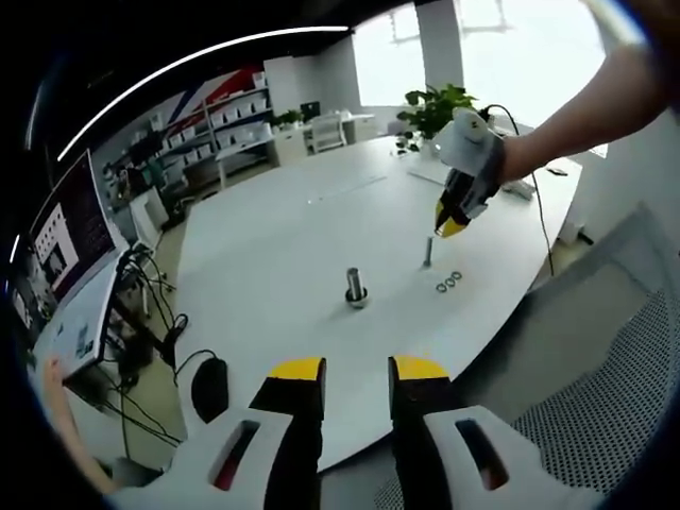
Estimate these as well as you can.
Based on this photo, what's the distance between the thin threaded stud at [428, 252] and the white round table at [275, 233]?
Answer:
390 millimeters.
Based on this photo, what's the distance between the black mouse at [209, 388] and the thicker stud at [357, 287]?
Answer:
276 millimeters.
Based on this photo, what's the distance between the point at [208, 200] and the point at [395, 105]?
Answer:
3749 millimeters.
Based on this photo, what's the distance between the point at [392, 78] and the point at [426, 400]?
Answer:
4462 millimeters.
